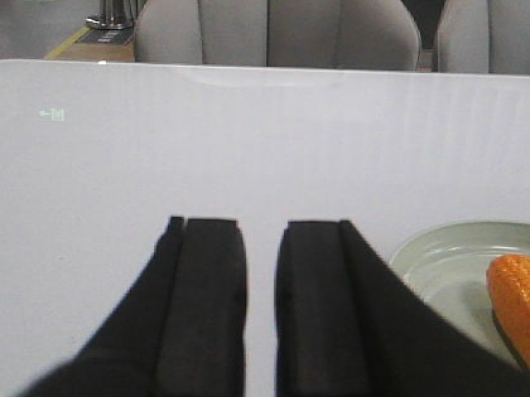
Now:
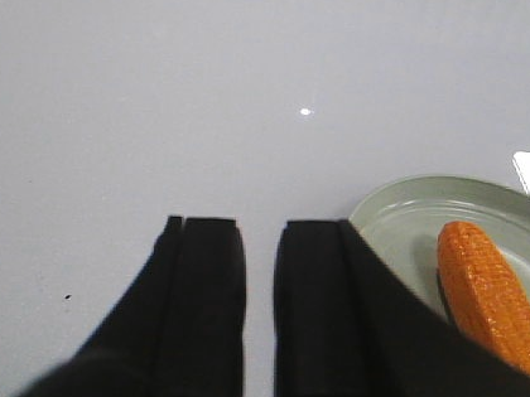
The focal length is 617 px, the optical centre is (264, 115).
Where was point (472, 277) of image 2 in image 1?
[528, 299]
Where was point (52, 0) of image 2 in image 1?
[79, 116]
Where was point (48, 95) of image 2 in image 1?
[76, 188]
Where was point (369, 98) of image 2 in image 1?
[394, 173]
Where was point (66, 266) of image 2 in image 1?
hidden
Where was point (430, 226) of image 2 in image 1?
[480, 270]
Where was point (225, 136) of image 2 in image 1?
[253, 212]
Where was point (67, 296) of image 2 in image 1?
hidden
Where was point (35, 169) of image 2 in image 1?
[64, 249]
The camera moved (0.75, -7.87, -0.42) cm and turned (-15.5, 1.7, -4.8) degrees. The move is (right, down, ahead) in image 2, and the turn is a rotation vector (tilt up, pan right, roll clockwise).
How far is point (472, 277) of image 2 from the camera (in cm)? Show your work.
In image 1: (528, 299)
Lens distortion: small
With the camera's turn undone = (528, 299) rotated by (15.5, -1.7, 4.8) degrees = (487, 145)
Shift in y = 145 - 277 = -132 px
Pixels from centre = 145 - 115 = 30 px
Depth = (focal length * move down - pixels from centre * move ahead) / shift = (617 * (-7.87) - 30 * (-0.42)) / (-132) = (-4855.79 - (-12.6)) / (-132) = -4843.19 / (-132) = 36.7 cm
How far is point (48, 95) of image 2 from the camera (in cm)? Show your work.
In image 1: (76, 188)
Lens distortion: small
With the camera's turn undone = (76, 188) rotated by (15.5, -1.7, 4.8) degrees = (56, 3)
Shift in y = 3 - 95 = -92 px
Pixels from centre = 3 - 115 = -112 px
Depth = (focal length * move down - pixels from centre * move ahead) / shift = (617 * (-7.87) - (-112) * (-0.42)) / (-92) = (-4855.79 - 47.04) / (-92) = -4902.83 / (-92) = 53.3 cm
